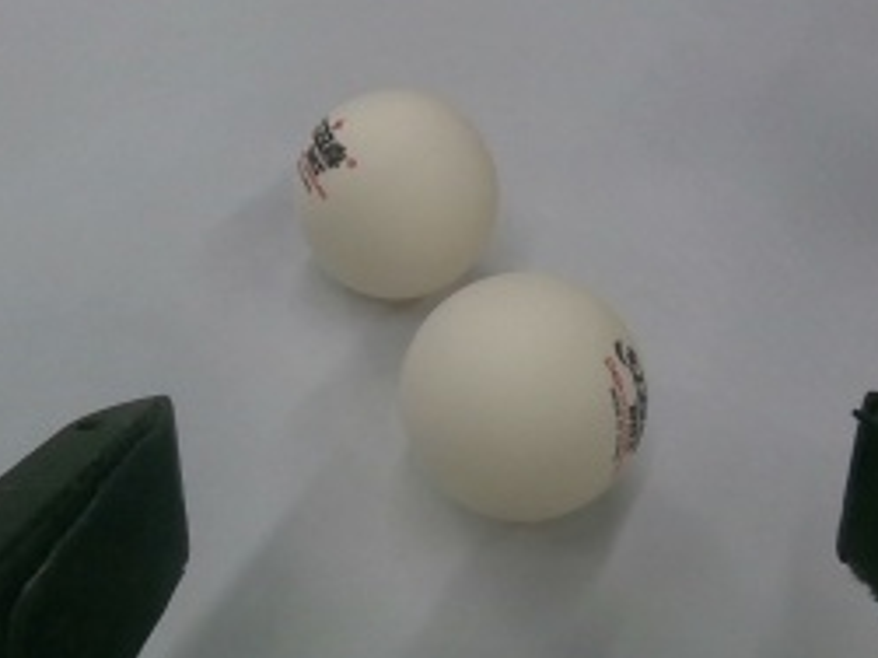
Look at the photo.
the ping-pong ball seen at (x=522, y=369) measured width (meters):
0.037
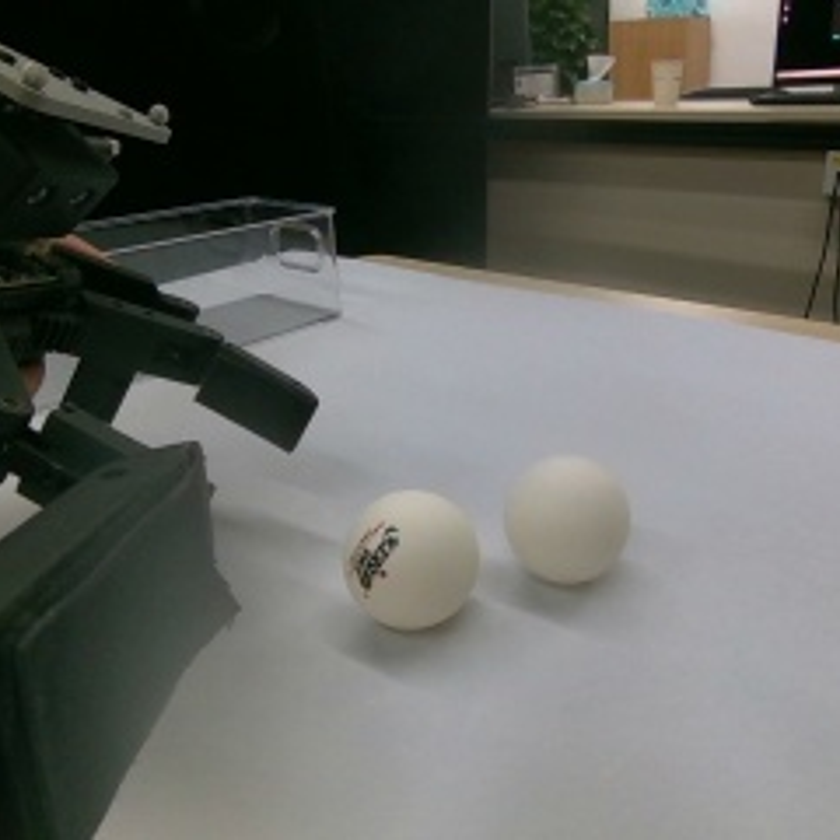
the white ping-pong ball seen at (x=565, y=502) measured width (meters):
0.037
